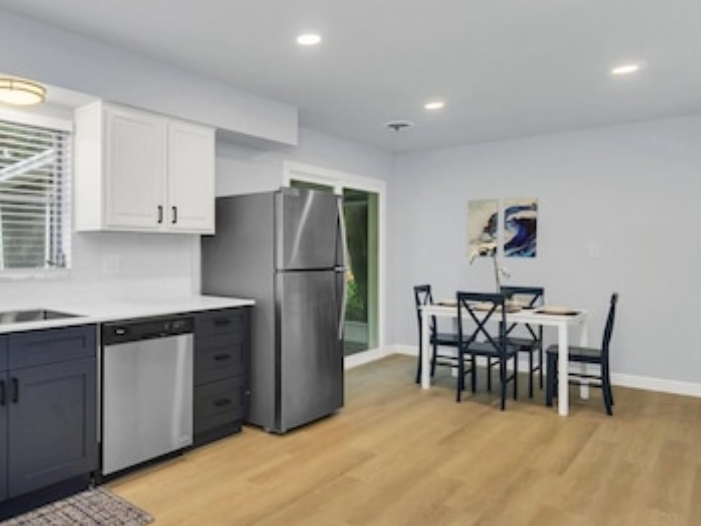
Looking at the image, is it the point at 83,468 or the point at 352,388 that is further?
the point at 352,388

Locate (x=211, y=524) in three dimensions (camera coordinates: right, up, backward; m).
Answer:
(-0.66, -1.22, -2.62)

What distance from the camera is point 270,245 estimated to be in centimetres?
400

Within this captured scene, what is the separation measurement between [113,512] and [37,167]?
6.73 feet

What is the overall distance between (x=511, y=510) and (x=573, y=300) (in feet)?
11.3

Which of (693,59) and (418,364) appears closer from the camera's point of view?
(693,59)

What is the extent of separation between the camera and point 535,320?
490 centimetres

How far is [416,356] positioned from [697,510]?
378 cm

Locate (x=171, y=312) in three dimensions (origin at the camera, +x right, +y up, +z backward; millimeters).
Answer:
(-1080, -292, -3250)

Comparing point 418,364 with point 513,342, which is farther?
point 418,364

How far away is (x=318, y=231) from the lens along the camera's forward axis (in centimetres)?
426

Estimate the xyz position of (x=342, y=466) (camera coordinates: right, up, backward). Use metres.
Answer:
(-0.08, -1.21, -3.46)

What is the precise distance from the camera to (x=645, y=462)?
12.5 ft

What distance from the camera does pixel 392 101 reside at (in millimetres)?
4689

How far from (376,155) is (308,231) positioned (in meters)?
2.84

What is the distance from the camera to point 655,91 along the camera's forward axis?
4.70 m

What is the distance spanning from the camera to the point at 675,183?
5.61 m

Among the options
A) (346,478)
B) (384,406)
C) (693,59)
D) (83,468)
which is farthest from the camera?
(384,406)

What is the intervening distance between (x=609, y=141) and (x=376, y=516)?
451 cm

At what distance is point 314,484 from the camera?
3.17 meters

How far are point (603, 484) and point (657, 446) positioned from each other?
3.04ft

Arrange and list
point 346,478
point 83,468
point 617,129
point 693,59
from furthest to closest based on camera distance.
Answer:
point 617,129 > point 693,59 > point 346,478 > point 83,468

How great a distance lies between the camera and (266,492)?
119 inches
